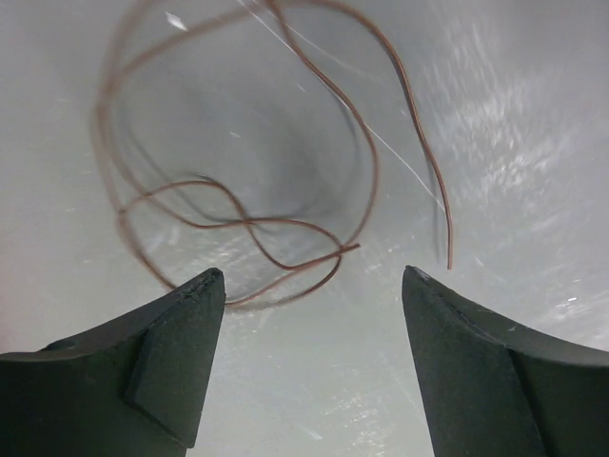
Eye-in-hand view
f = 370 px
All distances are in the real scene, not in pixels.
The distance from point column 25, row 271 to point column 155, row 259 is 3 inches.
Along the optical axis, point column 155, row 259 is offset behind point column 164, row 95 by 1 inch.
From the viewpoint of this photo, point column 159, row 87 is 7 inches away.
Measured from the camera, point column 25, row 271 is 8 inches away.
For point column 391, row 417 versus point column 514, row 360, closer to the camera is point column 514, row 360.
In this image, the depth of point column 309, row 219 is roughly 7 inches.
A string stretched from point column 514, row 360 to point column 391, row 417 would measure 7 inches.
